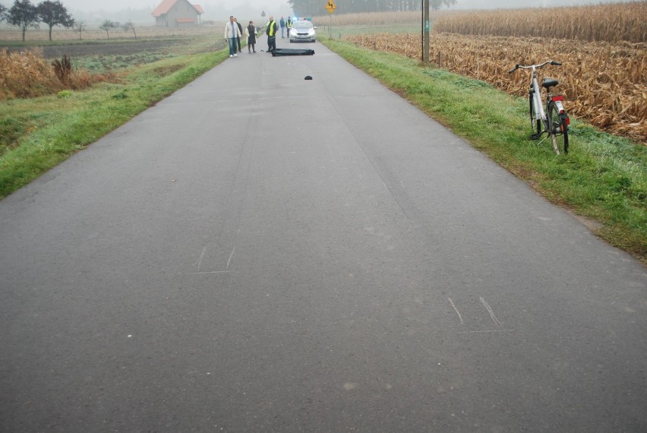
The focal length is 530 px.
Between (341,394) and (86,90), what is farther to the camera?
(86,90)

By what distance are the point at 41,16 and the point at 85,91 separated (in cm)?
5377

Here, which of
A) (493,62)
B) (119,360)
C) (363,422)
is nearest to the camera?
(363,422)

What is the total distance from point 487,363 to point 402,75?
15118mm

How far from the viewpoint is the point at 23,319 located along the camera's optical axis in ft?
13.6

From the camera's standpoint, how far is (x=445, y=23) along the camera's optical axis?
50.3 m

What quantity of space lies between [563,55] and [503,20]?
928 inches

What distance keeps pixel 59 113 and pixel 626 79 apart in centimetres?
1520

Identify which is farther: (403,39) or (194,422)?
(403,39)

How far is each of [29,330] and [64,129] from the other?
8086 millimetres

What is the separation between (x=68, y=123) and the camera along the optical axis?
38.5ft

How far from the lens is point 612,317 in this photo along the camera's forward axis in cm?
395

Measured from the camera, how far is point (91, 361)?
3.61 metres

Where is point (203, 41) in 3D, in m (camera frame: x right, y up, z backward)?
(-13.00, 19.03, -57.28)

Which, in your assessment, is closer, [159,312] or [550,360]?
[550,360]

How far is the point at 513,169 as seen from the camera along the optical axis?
301 inches

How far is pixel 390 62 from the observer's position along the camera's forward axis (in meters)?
22.5

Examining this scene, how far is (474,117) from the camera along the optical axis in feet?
35.9

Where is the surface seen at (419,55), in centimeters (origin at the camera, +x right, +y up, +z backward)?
(476, 800, -2612)

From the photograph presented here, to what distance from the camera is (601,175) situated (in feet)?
23.2

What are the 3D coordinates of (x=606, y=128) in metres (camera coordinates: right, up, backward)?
(5.76, 1.79, -10.73)

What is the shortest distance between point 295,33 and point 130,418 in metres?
38.4

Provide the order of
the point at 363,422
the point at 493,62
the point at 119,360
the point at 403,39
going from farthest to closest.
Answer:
the point at 403,39 → the point at 493,62 → the point at 119,360 → the point at 363,422
